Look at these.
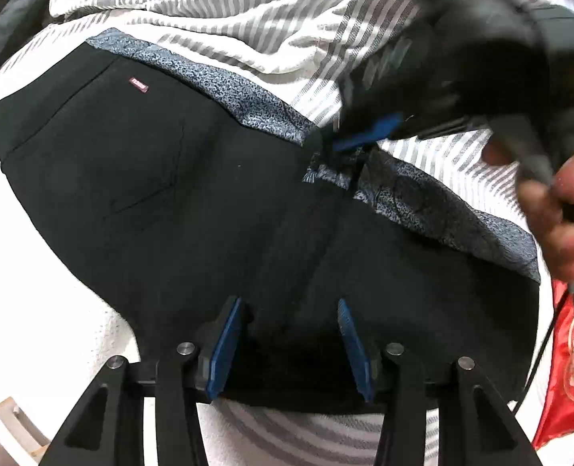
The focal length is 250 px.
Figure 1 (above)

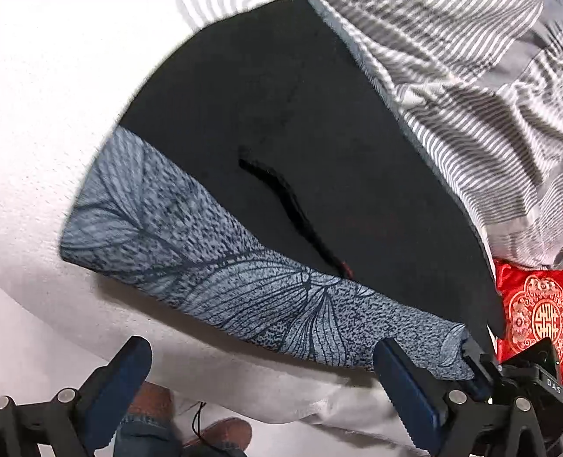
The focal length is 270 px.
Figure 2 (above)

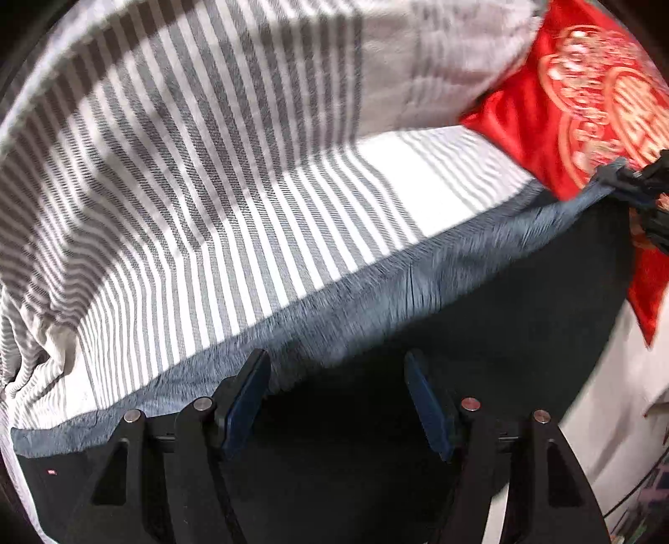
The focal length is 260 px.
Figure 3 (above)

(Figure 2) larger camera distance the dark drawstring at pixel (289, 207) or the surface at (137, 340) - The dark drawstring at pixel (289, 207).
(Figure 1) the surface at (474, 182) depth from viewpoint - 24.8 cm.
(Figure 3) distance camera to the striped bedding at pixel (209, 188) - 15.3 cm.
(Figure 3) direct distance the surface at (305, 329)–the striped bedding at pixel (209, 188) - 11.5 cm.
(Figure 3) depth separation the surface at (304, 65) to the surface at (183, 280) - 4.8 cm.
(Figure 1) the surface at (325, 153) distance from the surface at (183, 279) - 12.6 cm.
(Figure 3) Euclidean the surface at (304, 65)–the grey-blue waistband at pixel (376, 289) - 14.7 cm.
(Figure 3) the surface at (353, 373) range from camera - 13.0 cm.
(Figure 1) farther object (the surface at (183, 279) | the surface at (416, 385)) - The surface at (183, 279).
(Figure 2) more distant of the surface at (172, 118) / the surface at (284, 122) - The surface at (284, 122).
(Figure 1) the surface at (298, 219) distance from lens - 15.5 cm.
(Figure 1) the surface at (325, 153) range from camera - 16.7 cm.
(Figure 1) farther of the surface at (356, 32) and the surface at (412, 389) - The surface at (356, 32).
